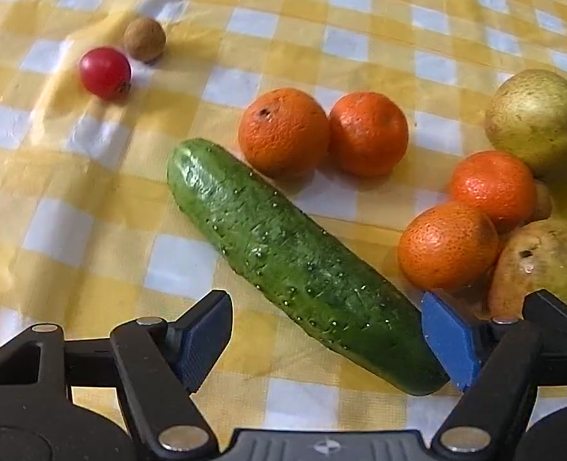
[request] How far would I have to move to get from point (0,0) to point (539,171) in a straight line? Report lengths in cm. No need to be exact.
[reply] 37
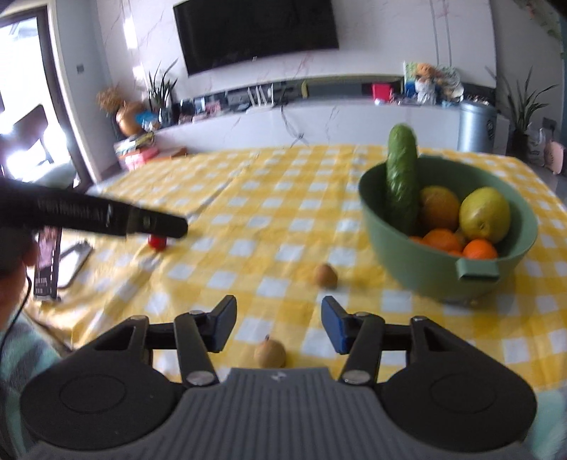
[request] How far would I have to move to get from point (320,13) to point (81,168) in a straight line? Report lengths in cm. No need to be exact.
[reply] 263
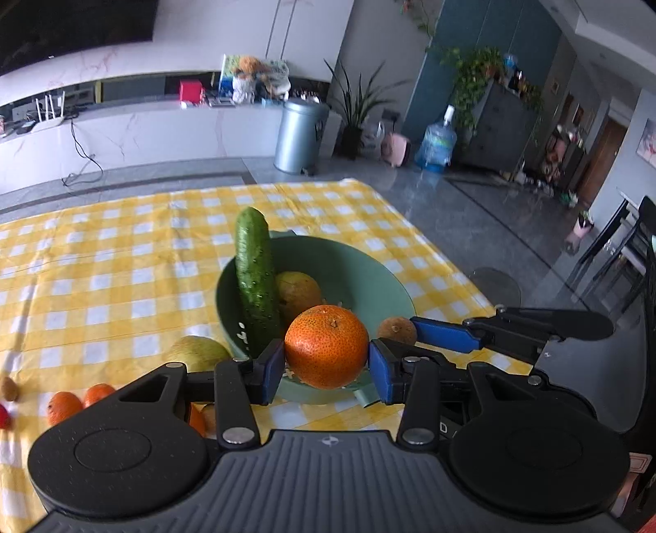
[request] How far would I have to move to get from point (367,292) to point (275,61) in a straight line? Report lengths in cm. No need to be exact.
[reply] 178
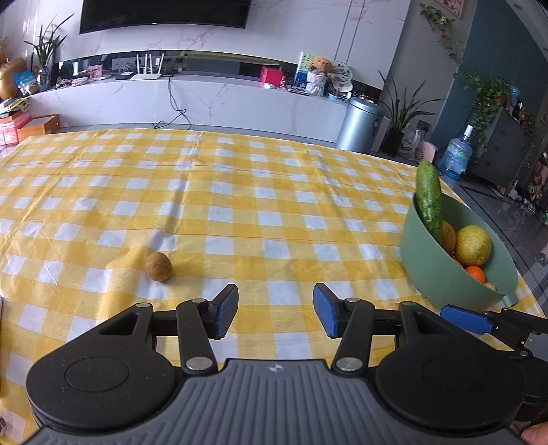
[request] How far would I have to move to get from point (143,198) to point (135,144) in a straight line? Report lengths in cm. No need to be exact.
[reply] 17
